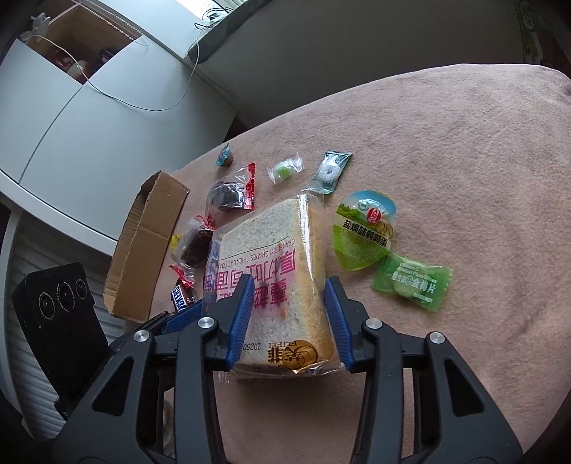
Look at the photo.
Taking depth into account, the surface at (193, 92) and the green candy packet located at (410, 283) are 0.802 meters apart.
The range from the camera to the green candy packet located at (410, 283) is 0.108 meters.
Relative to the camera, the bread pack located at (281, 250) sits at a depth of 0.125 meters.
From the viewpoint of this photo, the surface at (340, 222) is 0.133 meters away.
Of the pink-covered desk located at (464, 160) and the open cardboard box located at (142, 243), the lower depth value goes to the pink-covered desk.
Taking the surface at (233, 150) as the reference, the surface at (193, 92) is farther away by 0.292 meters.
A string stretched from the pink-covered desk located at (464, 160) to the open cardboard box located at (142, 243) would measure 0.392 meters.
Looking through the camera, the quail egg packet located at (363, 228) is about 0.125 meters away.
